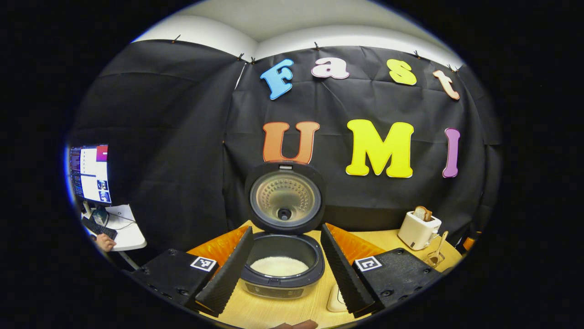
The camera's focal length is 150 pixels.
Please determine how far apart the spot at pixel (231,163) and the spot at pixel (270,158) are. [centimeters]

26.9 cm.

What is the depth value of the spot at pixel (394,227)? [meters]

0.580 m.

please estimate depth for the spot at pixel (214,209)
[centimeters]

77.3 cm.

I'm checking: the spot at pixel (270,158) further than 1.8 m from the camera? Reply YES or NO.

NO.

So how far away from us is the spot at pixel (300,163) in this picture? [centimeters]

33.6 cm.

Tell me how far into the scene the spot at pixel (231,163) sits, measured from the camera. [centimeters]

82.0 cm.

